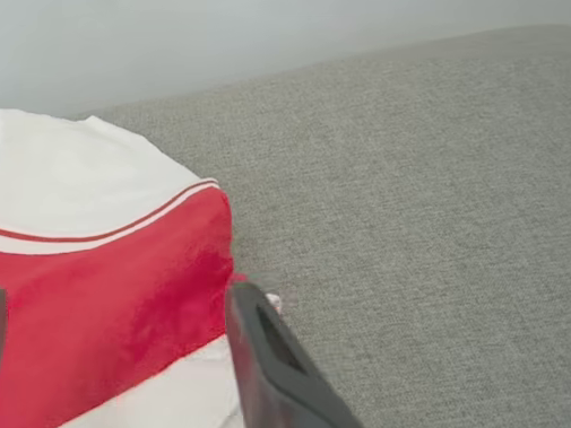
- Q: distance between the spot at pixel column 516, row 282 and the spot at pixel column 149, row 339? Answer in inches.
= 5.6
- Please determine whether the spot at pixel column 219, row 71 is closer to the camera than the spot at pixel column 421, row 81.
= no
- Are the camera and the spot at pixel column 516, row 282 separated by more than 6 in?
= yes
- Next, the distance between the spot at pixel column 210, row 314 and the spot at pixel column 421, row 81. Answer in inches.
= 8.1
